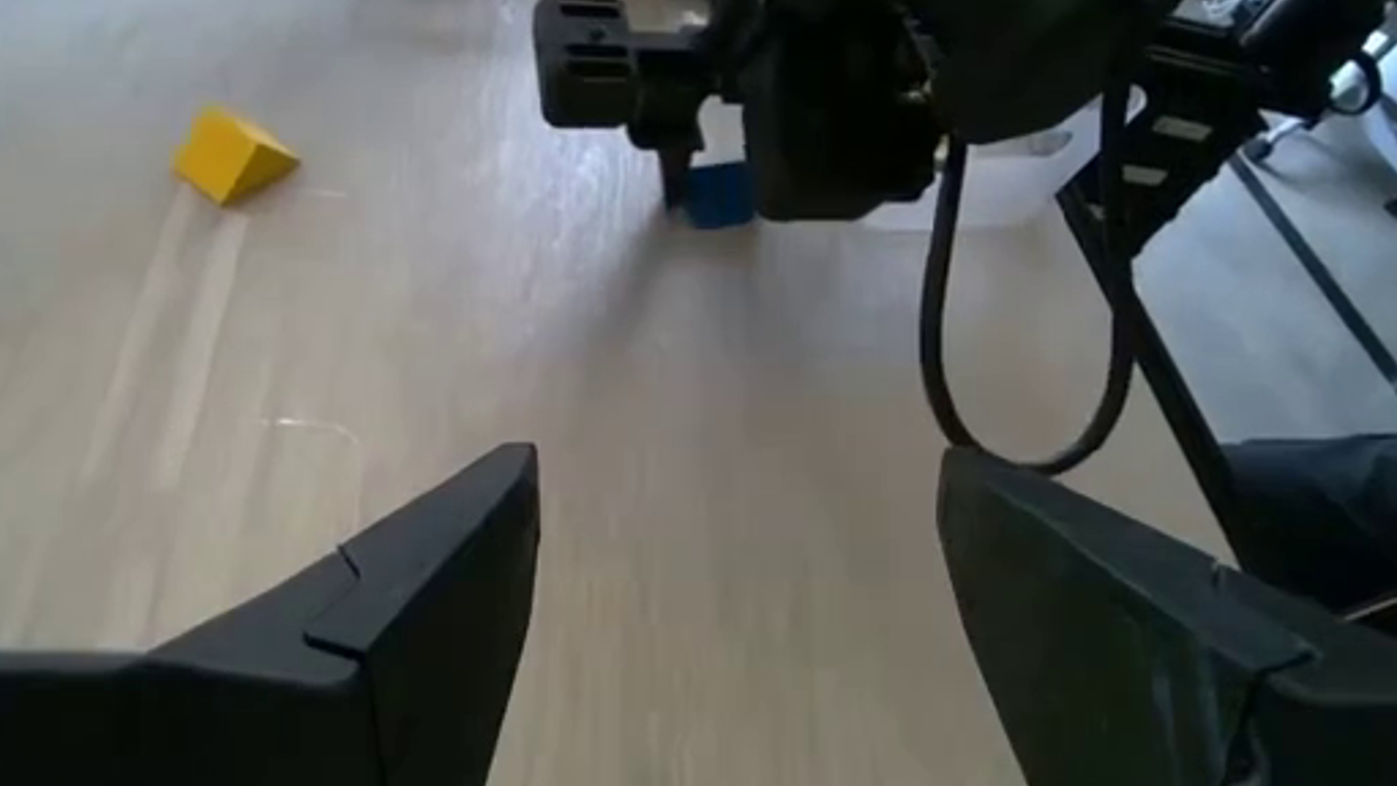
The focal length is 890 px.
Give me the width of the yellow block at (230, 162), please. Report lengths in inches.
about 1.4 in
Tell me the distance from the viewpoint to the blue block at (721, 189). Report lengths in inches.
about 15.9 in
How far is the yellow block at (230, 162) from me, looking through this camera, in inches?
about 13.5 in
